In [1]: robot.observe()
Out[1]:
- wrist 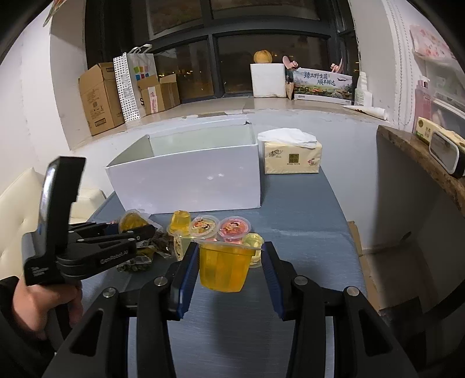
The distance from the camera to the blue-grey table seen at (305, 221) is 280mm.
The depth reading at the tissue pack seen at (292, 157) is 374mm.
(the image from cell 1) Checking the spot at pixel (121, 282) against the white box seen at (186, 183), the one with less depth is the spot at pixel (121, 282).
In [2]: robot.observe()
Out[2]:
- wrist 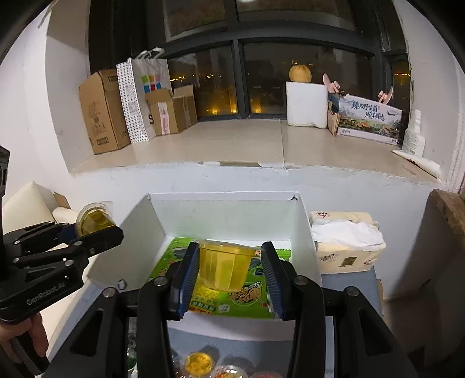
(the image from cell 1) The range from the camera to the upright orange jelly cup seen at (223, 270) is 107mm.
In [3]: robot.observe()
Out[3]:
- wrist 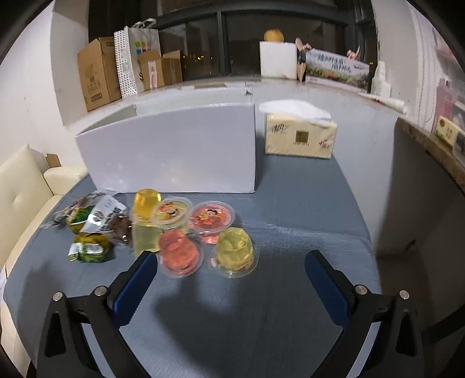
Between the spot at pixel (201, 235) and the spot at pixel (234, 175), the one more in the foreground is the spot at pixel (201, 235).
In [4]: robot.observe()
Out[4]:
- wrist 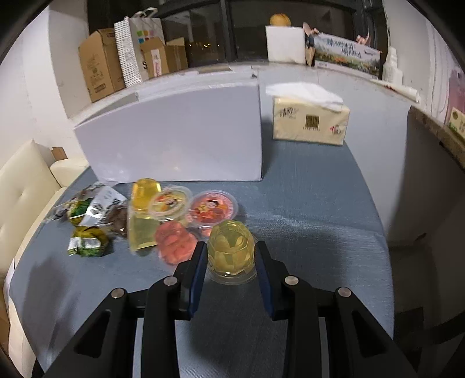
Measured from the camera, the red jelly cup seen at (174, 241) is 145mm away.
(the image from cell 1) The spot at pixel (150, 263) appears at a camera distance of 229mm.
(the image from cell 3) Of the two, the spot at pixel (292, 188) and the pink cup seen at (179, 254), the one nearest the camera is the pink cup seen at (179, 254).
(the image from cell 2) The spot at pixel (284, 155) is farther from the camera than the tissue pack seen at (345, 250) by 170mm.
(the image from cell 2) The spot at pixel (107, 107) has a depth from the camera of 550mm.
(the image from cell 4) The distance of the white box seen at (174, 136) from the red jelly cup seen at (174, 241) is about 117mm.
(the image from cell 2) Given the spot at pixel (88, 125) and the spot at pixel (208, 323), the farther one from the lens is the spot at pixel (88, 125).
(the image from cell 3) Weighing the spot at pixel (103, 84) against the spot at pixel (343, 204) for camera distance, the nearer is the spot at pixel (343, 204).
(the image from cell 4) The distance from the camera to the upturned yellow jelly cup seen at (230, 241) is 111mm.
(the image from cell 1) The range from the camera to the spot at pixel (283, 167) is 392mm.
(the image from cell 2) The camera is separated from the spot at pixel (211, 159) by 408mm.
